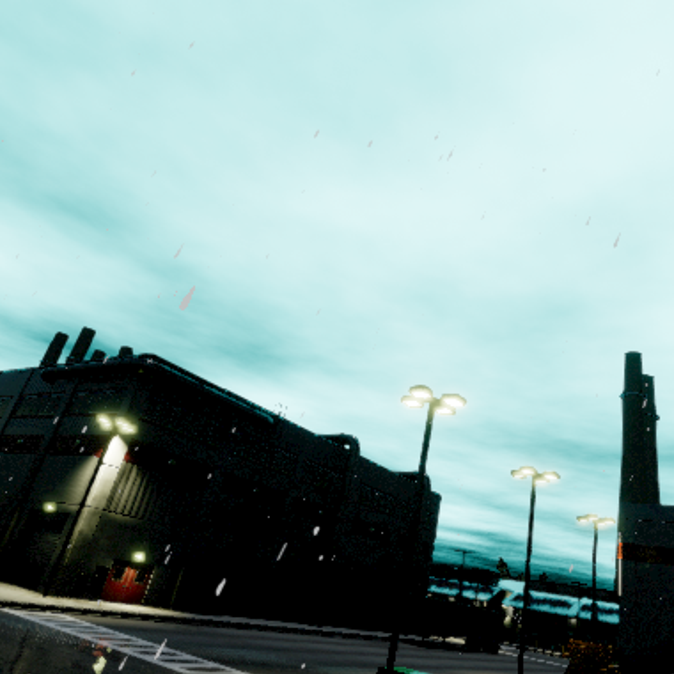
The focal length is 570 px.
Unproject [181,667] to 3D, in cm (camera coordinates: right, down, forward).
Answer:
(-504, 1135, 2069)

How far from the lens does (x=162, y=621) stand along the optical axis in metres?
34.1

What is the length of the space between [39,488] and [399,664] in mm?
26130

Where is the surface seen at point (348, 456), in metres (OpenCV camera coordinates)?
(1.54, 11.34, 53.44)

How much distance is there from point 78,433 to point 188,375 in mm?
7875

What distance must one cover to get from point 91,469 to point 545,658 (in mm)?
56659

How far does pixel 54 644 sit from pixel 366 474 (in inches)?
1508

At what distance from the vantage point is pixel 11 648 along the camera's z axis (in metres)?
19.4

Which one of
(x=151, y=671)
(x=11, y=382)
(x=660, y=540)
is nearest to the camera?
(x=151, y=671)

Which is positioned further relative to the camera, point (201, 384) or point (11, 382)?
point (11, 382)

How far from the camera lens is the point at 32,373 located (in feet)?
167

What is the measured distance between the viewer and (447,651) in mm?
49423

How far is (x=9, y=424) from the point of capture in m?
49.0

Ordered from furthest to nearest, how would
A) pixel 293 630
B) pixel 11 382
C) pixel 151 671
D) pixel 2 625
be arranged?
pixel 11 382, pixel 293 630, pixel 2 625, pixel 151 671

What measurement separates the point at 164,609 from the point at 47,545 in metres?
8.23

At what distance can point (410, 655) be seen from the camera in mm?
39933

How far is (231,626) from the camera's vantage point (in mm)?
37493

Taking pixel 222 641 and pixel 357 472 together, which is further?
pixel 357 472

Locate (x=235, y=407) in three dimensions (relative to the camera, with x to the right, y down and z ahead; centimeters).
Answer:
(-710, 536, 4386)

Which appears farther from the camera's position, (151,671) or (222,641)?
(222,641)

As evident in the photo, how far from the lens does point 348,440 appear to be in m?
54.3

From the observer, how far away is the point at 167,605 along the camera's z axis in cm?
4015

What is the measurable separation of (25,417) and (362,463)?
28368 mm
